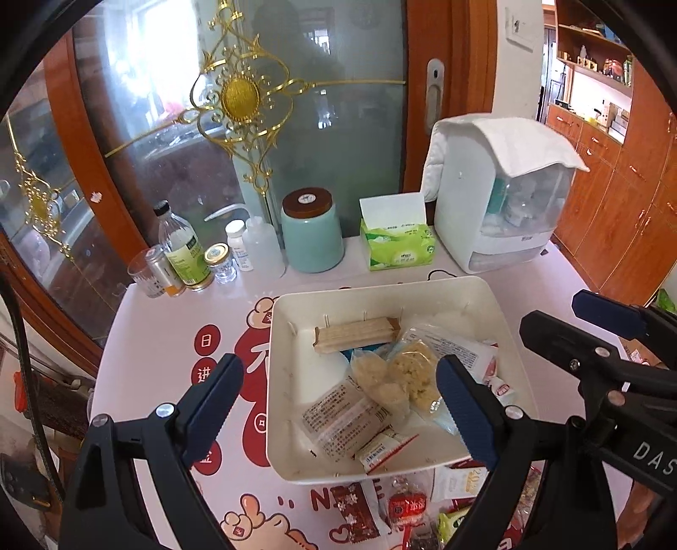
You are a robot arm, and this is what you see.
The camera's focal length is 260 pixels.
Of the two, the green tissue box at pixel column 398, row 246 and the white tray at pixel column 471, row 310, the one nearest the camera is the white tray.
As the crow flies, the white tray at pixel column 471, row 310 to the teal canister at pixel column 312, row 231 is 11.6 inches.
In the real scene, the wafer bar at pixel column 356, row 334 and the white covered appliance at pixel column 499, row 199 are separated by 12.6 inches, point to point.
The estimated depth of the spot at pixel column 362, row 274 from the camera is 19.3 inches.
